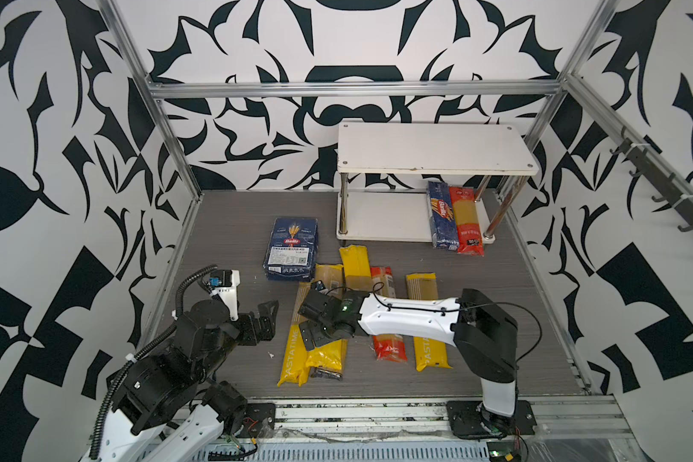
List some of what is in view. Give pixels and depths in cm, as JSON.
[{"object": "red yellow spaghetti bag", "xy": [468, 232], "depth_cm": 98.4}, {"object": "white slotted cable duct", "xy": [450, 454], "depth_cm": 71.2}, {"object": "small circuit board", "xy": [508, 454], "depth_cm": 71.3}]
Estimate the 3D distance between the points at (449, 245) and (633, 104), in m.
0.529
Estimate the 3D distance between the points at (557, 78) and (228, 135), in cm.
102.7
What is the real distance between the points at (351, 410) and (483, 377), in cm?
38.5
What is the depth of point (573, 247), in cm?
91.4
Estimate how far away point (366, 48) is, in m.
0.885
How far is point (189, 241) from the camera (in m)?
1.126
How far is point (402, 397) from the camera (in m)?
0.785
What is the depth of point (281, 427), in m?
0.744
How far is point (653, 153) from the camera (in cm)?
67.9
